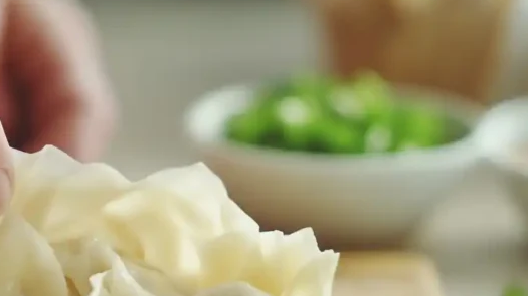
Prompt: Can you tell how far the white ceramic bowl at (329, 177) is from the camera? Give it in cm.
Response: 67.4 centimetres

